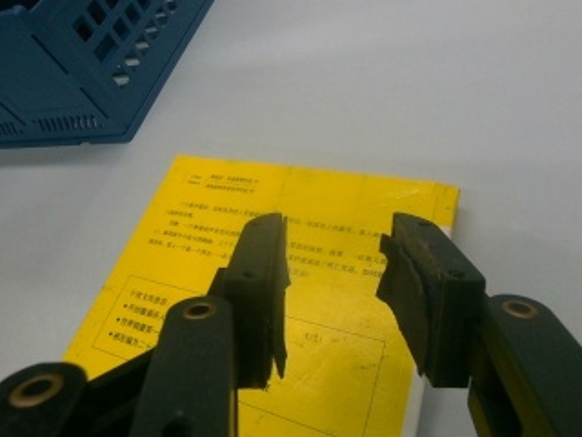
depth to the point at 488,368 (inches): 2.6
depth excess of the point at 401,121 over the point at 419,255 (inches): 5.0
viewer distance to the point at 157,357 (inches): 2.3
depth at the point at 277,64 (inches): 10.8
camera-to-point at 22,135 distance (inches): 12.1
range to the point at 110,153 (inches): 10.9
